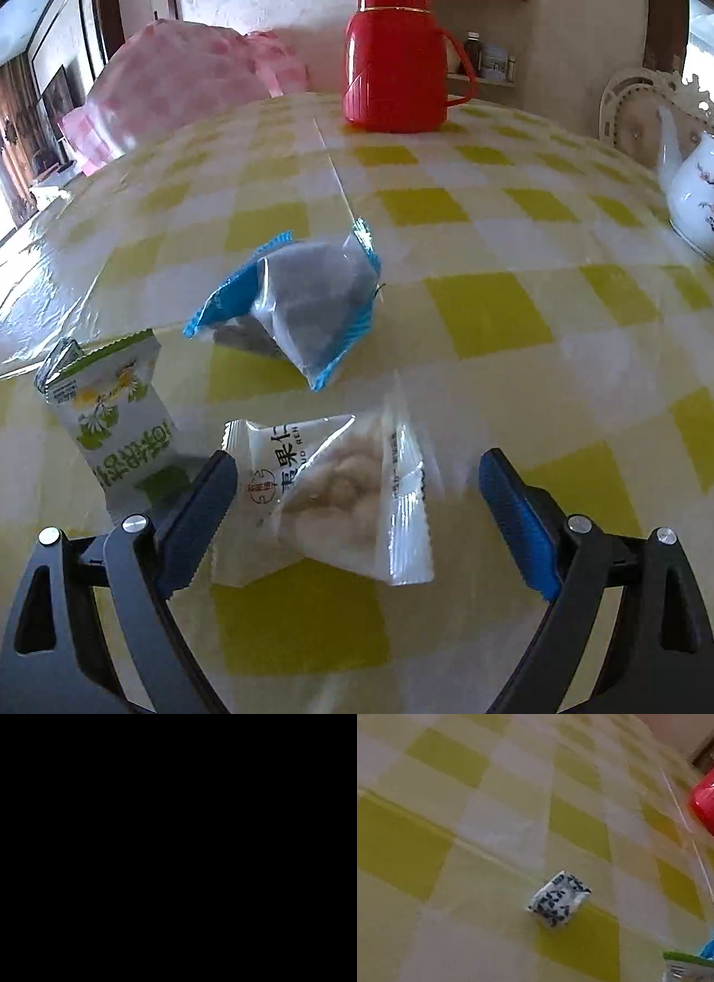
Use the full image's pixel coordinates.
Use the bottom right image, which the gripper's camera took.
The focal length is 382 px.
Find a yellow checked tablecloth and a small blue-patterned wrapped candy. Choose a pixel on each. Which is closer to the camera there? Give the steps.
Yellow checked tablecloth: pixel (372, 860), depth ≈ 17.1 cm
Small blue-patterned wrapped candy: pixel (557, 901), depth ≈ 19.9 cm
Comparison: 17.1 < 19.9
Answer: yellow checked tablecloth
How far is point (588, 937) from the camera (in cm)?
21.6
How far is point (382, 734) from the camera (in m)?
0.244
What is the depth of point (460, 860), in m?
0.203
